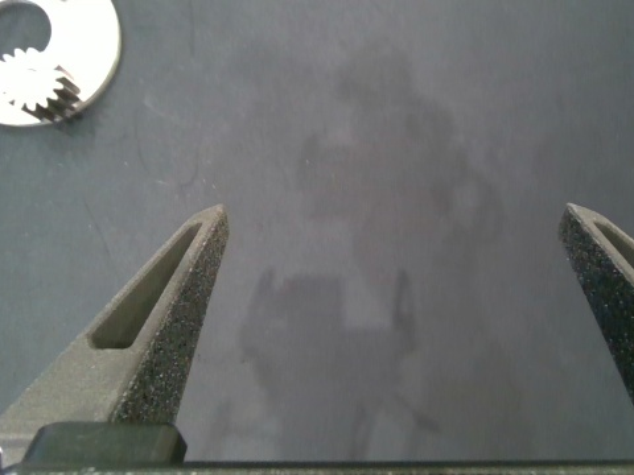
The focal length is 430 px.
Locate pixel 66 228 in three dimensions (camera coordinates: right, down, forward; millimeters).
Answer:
(-183, -6, 331)

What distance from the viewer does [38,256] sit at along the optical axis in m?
0.330

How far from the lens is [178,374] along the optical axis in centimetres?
9.5

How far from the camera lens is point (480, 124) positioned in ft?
1.138

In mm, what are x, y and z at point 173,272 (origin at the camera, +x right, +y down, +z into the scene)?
(-32, 8, 100)

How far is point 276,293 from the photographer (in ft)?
1.093

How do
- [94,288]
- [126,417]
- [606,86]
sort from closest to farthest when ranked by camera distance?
1. [126,417]
2. [94,288]
3. [606,86]

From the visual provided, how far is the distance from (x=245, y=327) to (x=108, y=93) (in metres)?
0.206

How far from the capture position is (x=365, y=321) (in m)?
0.334

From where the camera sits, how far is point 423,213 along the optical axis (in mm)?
341

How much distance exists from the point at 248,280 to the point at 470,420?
0.680ft

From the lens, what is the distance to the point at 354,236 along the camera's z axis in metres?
0.338

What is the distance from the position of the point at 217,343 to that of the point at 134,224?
109 millimetres

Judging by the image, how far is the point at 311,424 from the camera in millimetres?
327

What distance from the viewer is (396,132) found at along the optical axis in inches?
13.55

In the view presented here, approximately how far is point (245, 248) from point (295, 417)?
134 millimetres

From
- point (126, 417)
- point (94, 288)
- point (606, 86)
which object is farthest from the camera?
point (606, 86)

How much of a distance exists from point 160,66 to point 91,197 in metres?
0.112

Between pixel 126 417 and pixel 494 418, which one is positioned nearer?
pixel 126 417

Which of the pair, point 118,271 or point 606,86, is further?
point 606,86

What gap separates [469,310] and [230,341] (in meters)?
0.189

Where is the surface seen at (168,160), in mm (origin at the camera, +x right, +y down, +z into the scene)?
(-112, -59, 337)
